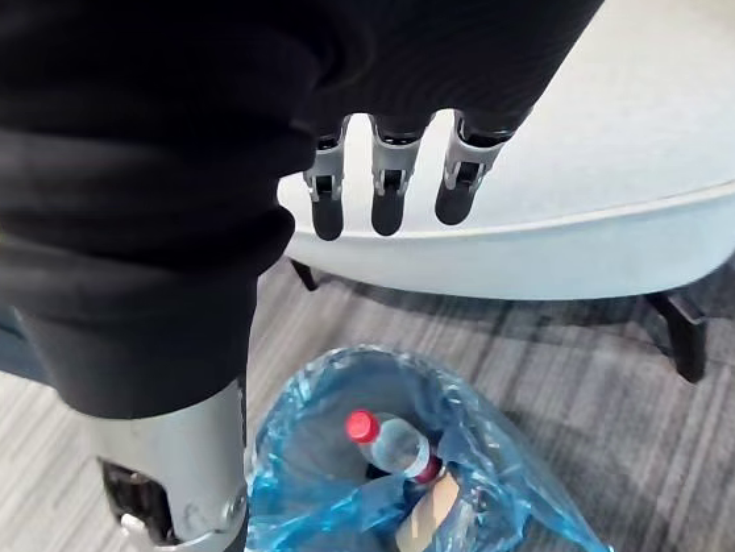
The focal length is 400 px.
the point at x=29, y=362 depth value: 29.4 inches
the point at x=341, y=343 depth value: 28.0 inches
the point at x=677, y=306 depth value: 18.9 inches
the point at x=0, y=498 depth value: 33.0 inches
